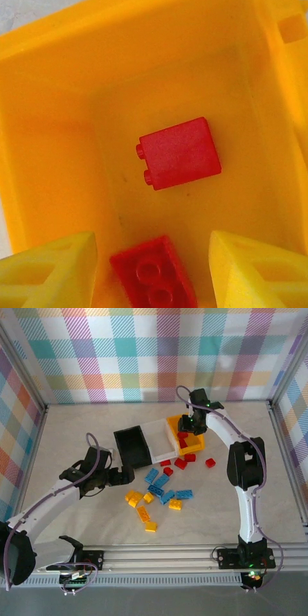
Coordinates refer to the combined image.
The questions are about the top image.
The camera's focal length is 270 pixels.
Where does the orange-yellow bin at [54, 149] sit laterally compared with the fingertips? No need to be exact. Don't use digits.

left: five centimetres

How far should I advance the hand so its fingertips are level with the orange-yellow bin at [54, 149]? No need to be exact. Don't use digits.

five centimetres

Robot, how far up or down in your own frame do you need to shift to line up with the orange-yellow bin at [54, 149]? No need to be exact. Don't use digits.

up: one centimetre

